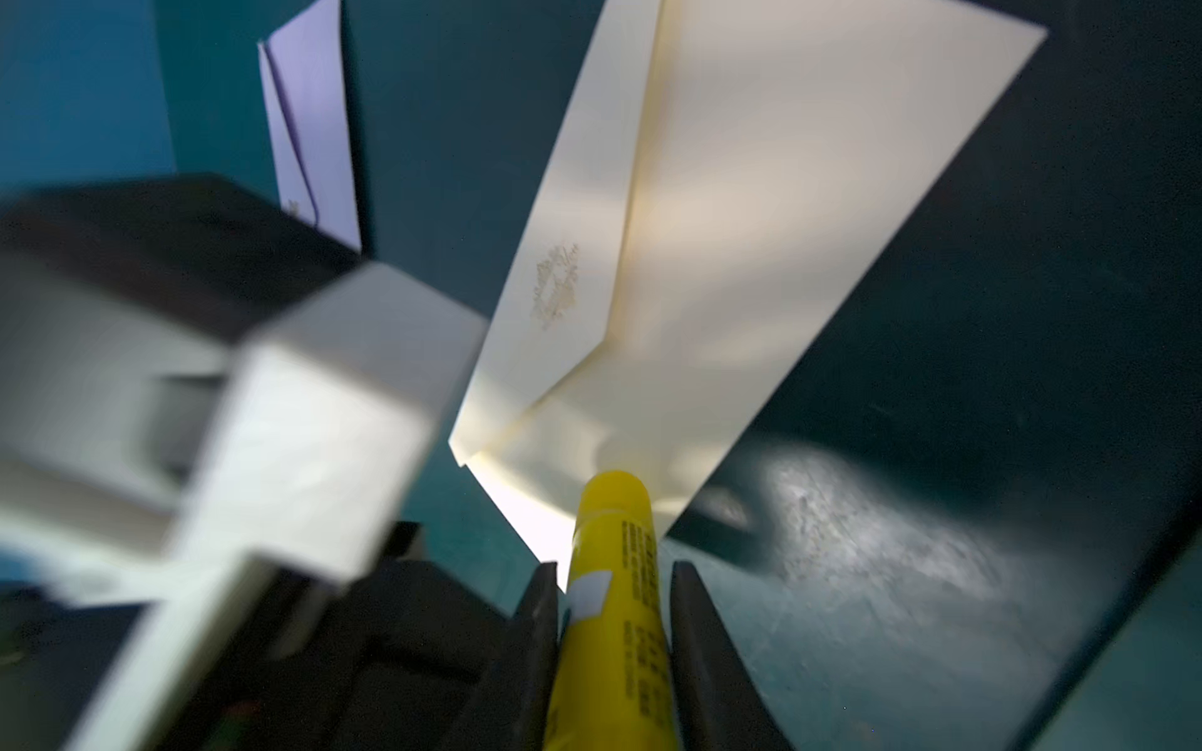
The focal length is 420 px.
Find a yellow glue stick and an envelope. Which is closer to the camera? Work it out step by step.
Yellow glue stick: at (611, 692), depth: about 6.6 cm
Envelope: at (740, 170), depth: about 12.4 cm
Comparison: 6.6 < 12.4
Answer: yellow glue stick
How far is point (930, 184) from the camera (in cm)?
10.1
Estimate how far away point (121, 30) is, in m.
0.412
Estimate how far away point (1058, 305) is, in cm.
9.2
